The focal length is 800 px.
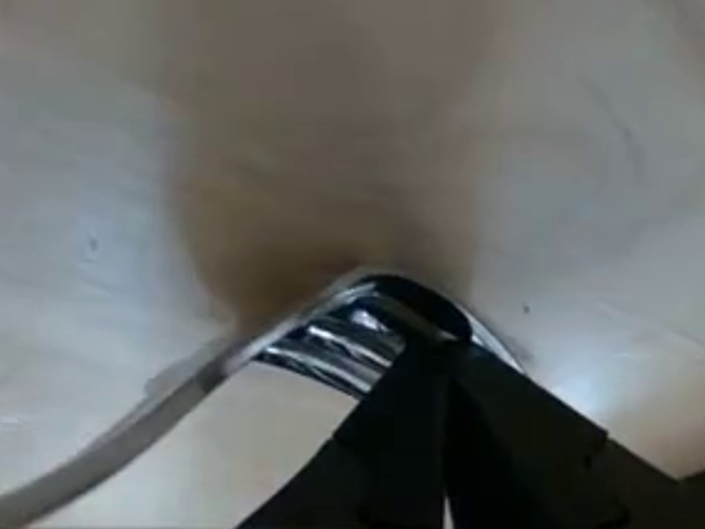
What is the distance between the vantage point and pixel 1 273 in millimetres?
67

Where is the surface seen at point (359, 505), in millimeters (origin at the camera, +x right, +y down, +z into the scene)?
(1, 19, 63)

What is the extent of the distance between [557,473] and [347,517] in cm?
1.9

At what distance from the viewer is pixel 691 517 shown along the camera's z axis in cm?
6.0

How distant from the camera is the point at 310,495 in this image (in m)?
0.06

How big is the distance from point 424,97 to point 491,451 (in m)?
0.04

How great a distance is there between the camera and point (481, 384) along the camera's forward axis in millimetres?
86

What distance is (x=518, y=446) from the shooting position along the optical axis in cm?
7.4

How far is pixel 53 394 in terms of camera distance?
0.08m

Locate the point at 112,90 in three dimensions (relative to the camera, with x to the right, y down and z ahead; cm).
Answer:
(-1.7, -1.2, 5.5)

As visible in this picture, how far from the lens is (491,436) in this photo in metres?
0.08

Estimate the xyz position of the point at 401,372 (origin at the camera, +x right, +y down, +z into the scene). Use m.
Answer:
(0.006, 0.012, 0.092)

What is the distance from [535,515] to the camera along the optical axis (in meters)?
0.07

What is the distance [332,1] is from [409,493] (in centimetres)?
3.8

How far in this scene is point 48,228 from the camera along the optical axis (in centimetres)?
6.6
